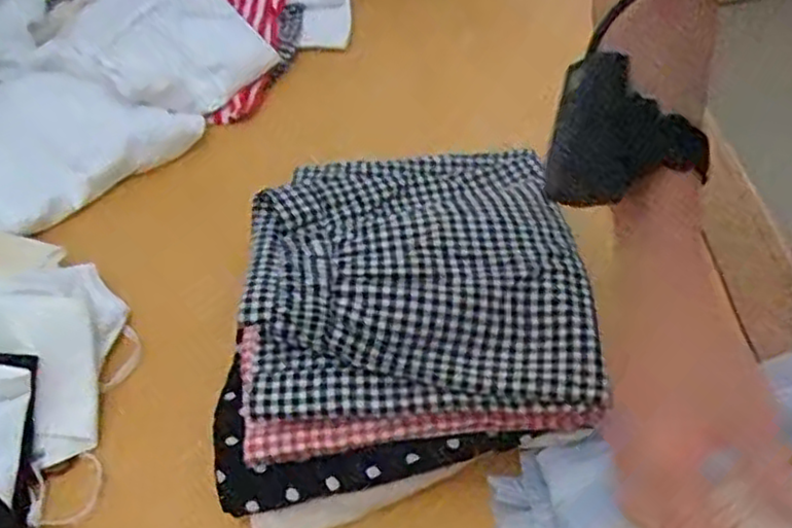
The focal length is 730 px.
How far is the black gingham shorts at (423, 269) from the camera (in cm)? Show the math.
Edge pixels: (238, 310), (595, 308)
Real size: about 24.5 cm
Size in pixels = sqrt((595 - 238)^2 + (310 - 308)^2) = 357 px
Distance = focal length * real size / size in pixels = 730 * 24.5 / 357 = 50.1 cm
